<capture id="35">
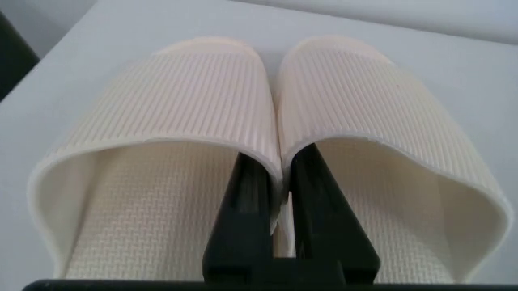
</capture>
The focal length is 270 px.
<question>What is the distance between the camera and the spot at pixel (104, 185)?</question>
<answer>Around 14.3 centimetres.</answer>
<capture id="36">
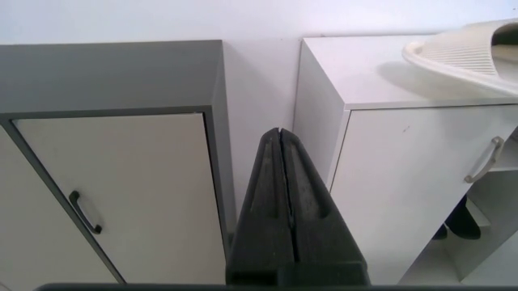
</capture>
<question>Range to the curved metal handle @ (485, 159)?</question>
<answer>Around 40.0 centimetres.</answer>
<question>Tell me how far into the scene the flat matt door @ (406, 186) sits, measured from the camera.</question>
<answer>Around 43.4 centimetres.</answer>
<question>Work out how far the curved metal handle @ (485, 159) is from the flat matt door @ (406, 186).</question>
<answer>Around 11.7 centimetres.</answer>
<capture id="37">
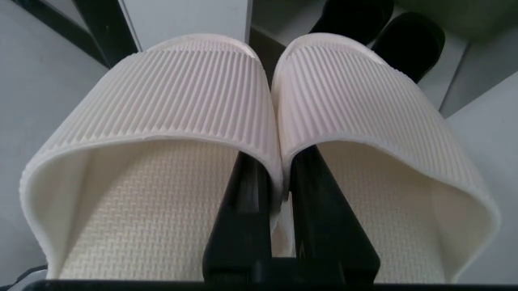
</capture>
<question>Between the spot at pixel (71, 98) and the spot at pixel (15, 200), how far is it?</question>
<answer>Around 29.0 centimetres.</answer>
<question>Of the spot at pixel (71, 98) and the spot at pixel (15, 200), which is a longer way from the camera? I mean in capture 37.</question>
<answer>The spot at pixel (71, 98).</answer>
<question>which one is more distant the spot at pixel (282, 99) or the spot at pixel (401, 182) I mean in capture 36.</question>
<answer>The spot at pixel (282, 99).</answer>
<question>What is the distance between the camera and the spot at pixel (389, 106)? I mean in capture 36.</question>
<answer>Around 34.2 centimetres.</answer>
